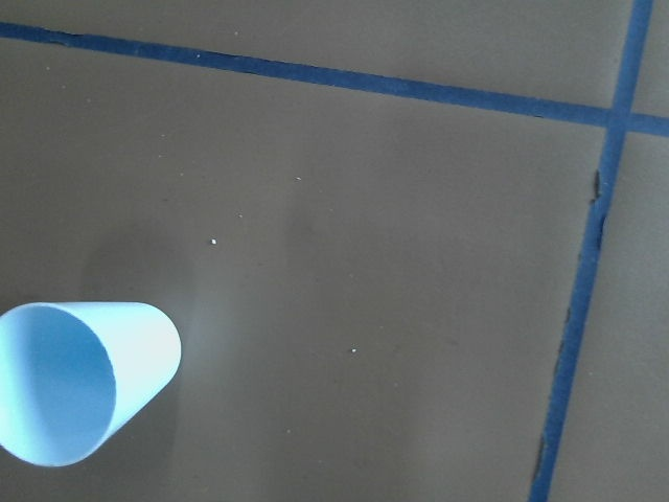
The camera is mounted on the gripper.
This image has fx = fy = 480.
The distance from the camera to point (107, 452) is 12.3 inches.
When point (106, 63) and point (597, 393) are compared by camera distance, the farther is point (106, 63).
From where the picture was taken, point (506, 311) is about 10.8 inches away.
